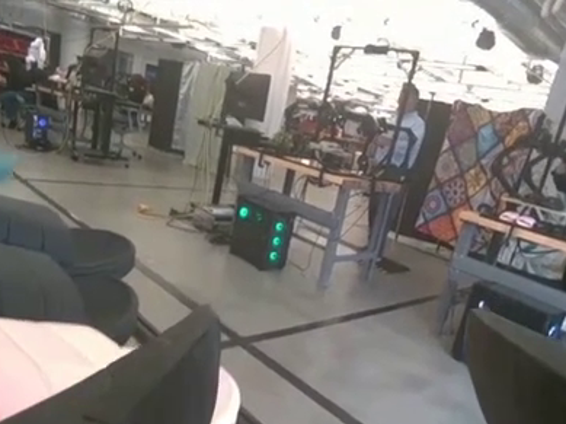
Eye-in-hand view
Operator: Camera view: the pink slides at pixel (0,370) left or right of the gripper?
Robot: left
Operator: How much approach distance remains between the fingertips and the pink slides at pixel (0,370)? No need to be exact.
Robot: approx. 4 centimeters
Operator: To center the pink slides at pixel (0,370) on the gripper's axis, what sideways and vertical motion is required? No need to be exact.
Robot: left by 11 centimeters / down by 3 centimeters
